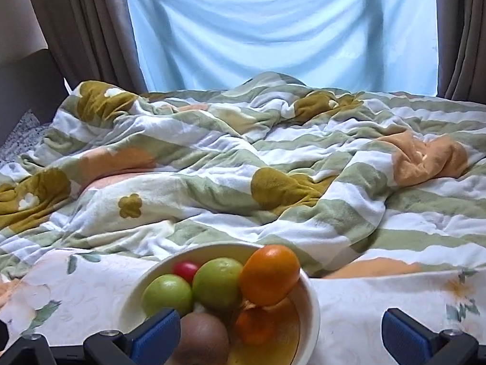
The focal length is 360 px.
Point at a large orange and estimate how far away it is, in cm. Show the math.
Location: (269, 274)
Endpoints: (250, 301), (289, 248)
Span in the image = sqrt((289 - 250)^2 + (301 - 248)^2) = 66 px
Physical span ≈ 5.7 cm
Distance from the camera = focal length * physical span / span in the image = 360 * 5.7 / 66 = 31.1 cm
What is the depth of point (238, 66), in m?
1.417
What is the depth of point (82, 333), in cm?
34.4
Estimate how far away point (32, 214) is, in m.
0.864
